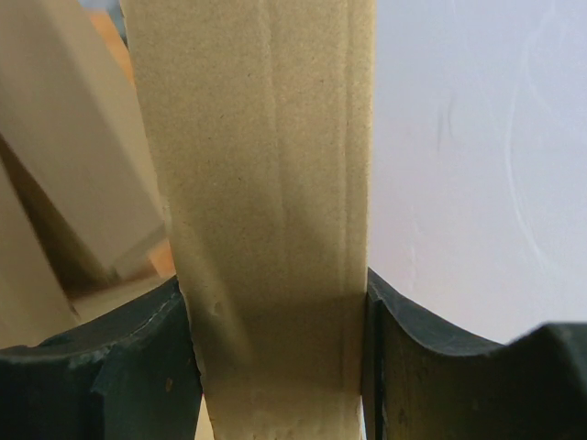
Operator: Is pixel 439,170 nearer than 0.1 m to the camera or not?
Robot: no
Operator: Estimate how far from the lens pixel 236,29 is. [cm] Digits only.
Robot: 7.5
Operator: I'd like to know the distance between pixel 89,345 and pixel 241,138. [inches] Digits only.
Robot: 1.9
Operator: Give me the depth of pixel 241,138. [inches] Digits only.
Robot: 3.3
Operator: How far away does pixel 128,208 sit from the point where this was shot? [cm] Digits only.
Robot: 23.8
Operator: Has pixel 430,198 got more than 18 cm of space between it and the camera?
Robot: yes
